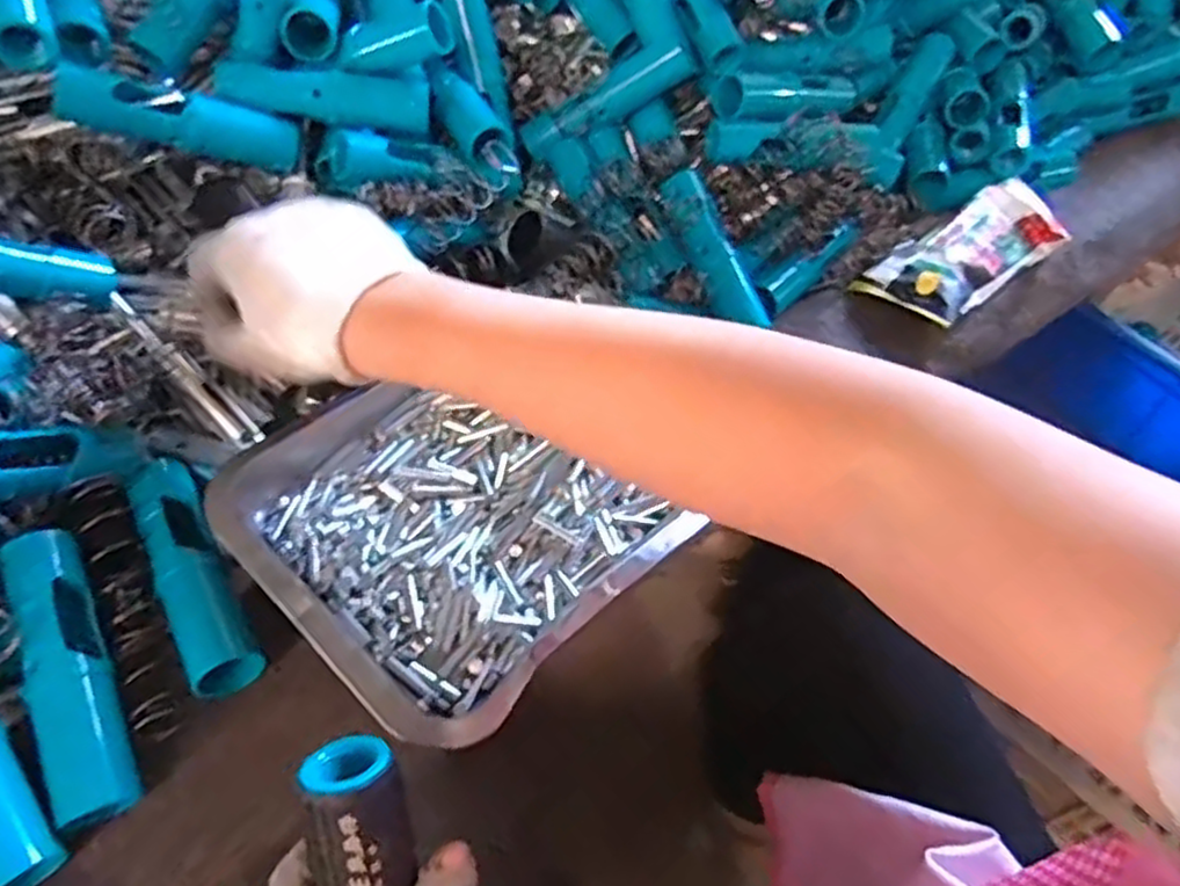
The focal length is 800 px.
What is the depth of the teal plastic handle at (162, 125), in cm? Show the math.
Endpoints: (53, 89), (300, 150)
Actual span: about 14.2 cm
Apparent span = sqrt((300 - 53)^2 + (150 - 89)^2) = 254 px
Distance = focal length * actual span / apparent span = 800 * 14.2 / 254 = 44.7 cm
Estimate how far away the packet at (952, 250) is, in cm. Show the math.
Endpoints: (870, 295), (1028, 184)
Actual span: about 13.9 cm
Apparent span = sqrt((1028 - 870)^2 + (295 - 184)^2) = 193 px
Distance = focal length * actual span / apparent span = 800 * 13.9 / 193 = 57.6 cm
